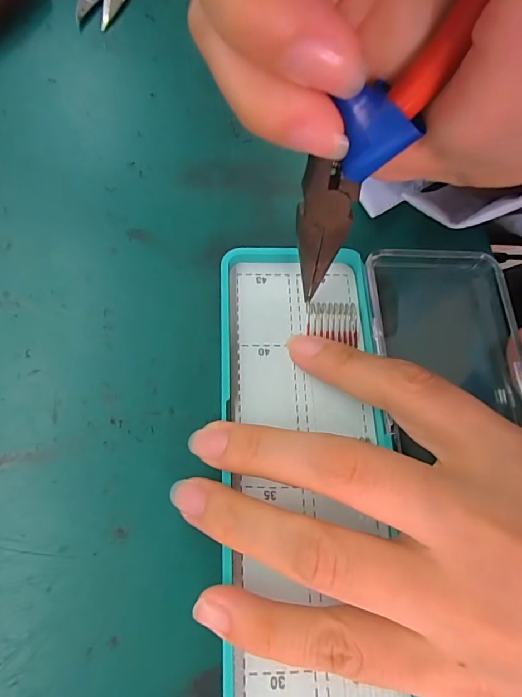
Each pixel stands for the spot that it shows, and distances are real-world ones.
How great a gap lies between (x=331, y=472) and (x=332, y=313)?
70 millimetres

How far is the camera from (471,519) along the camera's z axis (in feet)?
0.323

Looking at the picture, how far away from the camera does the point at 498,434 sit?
111 mm

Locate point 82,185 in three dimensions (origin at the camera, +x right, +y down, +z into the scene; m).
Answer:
(-0.076, -0.069, 0.182)

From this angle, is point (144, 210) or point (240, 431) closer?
point (240, 431)

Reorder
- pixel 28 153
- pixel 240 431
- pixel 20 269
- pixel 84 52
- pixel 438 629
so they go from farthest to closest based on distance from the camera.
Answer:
pixel 84 52 > pixel 28 153 > pixel 20 269 > pixel 240 431 > pixel 438 629

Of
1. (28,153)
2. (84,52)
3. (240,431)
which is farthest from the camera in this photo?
(84,52)

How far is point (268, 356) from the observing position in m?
0.155

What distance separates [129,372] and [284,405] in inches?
2.24

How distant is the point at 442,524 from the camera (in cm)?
10.0

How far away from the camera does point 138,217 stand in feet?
0.584

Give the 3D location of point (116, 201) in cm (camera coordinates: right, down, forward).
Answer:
(-6.1, -6.2, 18.0)

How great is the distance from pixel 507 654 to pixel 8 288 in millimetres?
188

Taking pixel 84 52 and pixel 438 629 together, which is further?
pixel 84 52

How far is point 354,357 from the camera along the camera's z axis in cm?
13.9

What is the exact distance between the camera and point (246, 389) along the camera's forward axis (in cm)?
15.0

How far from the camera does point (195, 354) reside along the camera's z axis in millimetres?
158

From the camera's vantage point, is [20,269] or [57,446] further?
[20,269]

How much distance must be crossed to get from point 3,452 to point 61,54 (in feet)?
0.626

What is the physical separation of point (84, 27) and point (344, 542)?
0.261 m

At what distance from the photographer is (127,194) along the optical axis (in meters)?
0.182

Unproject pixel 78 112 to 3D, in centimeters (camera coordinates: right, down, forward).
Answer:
(-8.4, -10.9, 19.7)
